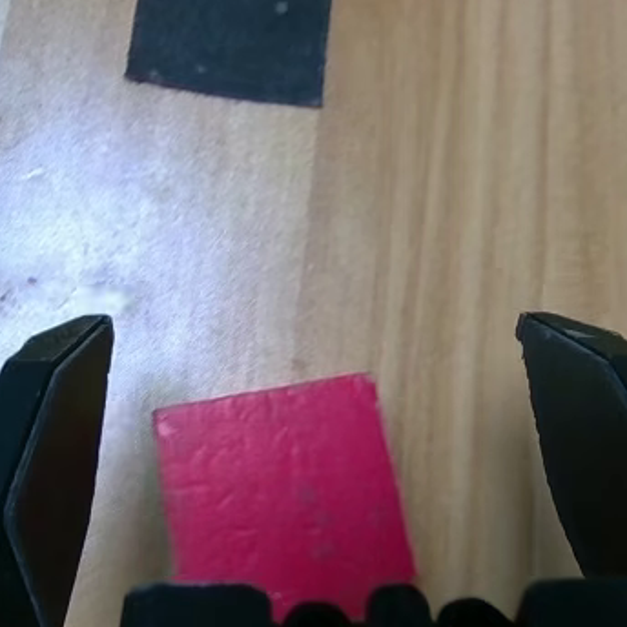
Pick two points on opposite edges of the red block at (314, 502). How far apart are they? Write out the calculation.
Physical size ~ 3.7 cm
Opposite edges: (169, 528), (398, 488)
Size in the image = sqrt((398 - 169)**2 + (528 - 488)**2) = 232 px
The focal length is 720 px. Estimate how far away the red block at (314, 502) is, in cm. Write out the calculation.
Distance = focal length * physical size / size in the image = 720 * 3.7 / 232 = 11.5 cm
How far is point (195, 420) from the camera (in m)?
0.117
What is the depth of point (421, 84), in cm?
17.8
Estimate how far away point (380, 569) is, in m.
0.111
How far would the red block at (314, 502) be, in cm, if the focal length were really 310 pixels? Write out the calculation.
Distance = focal length * physical size / size in the image = 310 * 3.7 / 232 = 4.9 cm
